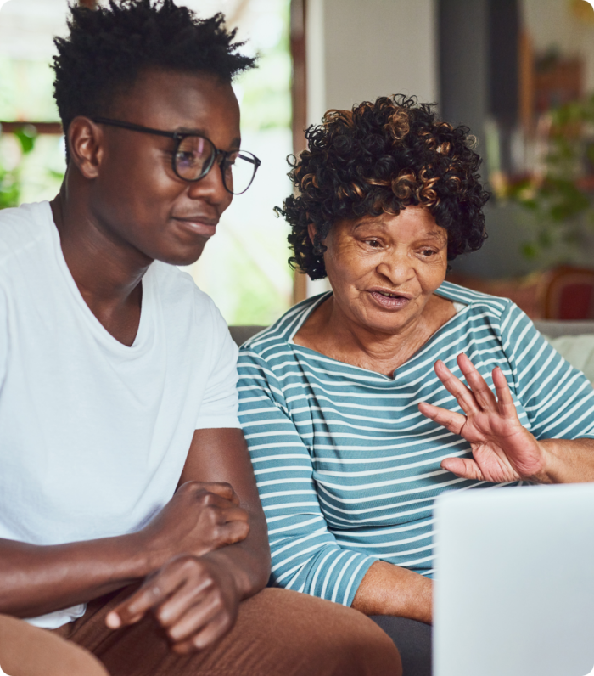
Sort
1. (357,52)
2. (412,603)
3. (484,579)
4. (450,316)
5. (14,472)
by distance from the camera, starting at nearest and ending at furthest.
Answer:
(484,579)
(14,472)
(412,603)
(450,316)
(357,52)

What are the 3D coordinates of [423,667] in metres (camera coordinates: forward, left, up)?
(1.08, -0.19, -0.50)

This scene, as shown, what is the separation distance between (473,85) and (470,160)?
3.40 metres

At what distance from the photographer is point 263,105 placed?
4.07 meters

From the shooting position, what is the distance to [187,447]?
110 centimetres

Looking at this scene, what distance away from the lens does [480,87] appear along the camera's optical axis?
14.3 ft

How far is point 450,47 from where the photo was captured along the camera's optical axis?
4363 millimetres

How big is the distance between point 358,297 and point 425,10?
3.19 meters

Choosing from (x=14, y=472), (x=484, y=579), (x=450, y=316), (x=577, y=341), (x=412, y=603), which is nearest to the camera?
(x=484, y=579)

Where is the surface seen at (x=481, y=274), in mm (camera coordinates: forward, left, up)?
(4582, -1179, 404)

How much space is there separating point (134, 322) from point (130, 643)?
17.9 inches

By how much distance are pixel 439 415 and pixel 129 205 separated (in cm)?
60

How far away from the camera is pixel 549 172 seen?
4.13 m

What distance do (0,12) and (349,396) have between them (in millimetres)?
3365

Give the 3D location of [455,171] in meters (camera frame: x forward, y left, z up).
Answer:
(1.26, -0.28, 0.29)

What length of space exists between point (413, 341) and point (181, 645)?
760 millimetres

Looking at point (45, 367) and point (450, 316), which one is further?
point (450, 316)

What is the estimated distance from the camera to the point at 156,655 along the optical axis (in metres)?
0.94

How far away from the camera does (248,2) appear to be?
3.96 meters

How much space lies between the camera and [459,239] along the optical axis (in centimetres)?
133

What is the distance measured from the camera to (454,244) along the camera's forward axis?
4.44ft

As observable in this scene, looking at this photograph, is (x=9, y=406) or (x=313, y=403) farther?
(x=313, y=403)

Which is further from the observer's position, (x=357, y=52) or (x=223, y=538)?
(x=357, y=52)
